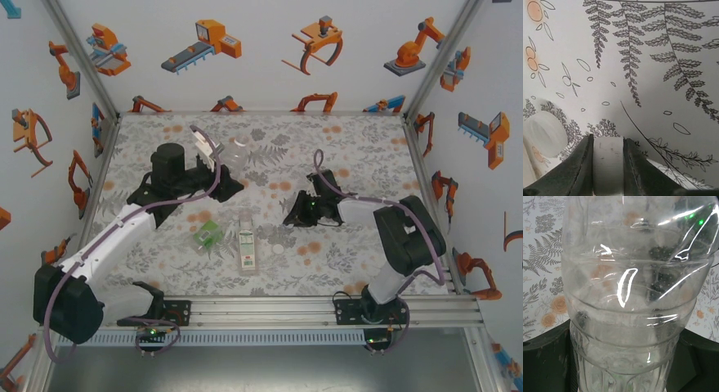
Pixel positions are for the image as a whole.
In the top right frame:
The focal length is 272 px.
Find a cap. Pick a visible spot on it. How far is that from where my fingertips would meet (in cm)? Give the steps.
Where the fingertips would meet: at (608, 143), depth ≈ 14.9 cm
Cap: at (609, 172), depth ≈ 13.3 cm
Forward = object depth − fingertip depth = 13.3 − 14.9 = -1.6 cm
Right of the fingertips ≈ 0.1 cm
Down from the fingertips ≈ 1.2 cm
Straight-line distance = √(forward² + right² + down²) = √((-1.6)² + 0.1² + 1.2²) = 2.0 cm
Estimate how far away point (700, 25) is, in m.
0.094
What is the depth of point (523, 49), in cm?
17.3
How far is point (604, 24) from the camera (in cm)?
12.1
